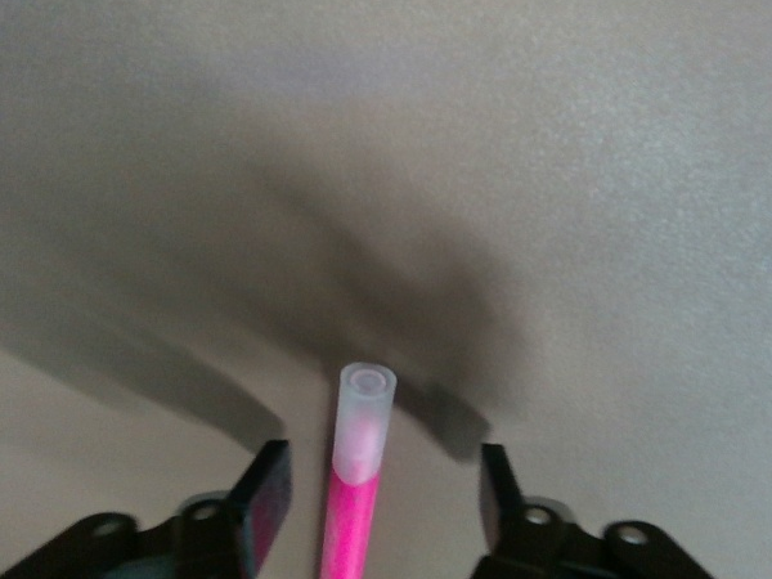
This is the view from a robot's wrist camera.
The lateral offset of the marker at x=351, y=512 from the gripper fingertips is 0.4 inches to the left.
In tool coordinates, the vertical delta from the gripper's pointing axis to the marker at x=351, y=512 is 0.3 inches down.
